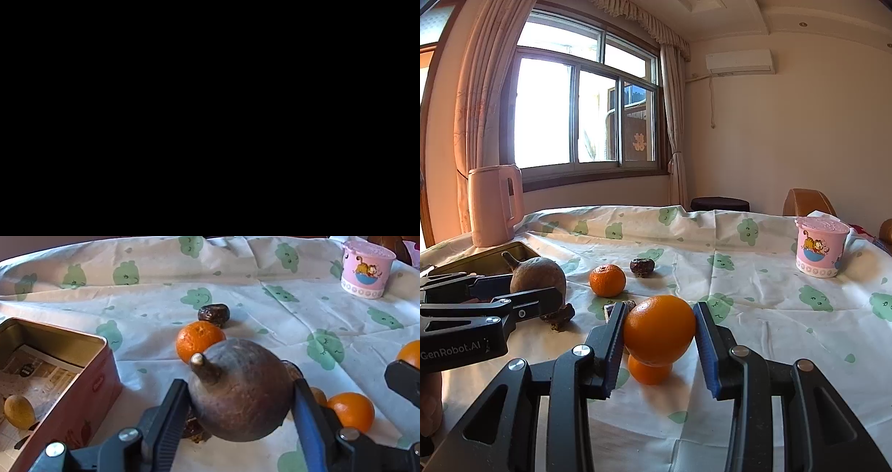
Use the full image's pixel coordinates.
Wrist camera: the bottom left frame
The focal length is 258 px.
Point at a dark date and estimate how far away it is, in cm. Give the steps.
Location: (214, 315)
Edges: (201, 308), (229, 318)
Size in pixels = √((229 - 201)² + (318 - 308)²) = 30 px
Actual size ≈ 3.4 cm
Distance from the camera = focal length · actual size / size in pixels = 258 · 3.4 / 30 = 29.2 cm
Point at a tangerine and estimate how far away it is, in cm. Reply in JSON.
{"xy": [199, 341], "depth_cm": 22.0}
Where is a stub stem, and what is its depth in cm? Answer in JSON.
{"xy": [243, 394], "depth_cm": 9.6}
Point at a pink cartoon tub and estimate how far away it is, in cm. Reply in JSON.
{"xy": [367, 274], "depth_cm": 39.6}
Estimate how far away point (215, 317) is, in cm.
28.6
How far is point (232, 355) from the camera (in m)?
0.106
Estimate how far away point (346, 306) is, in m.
0.374
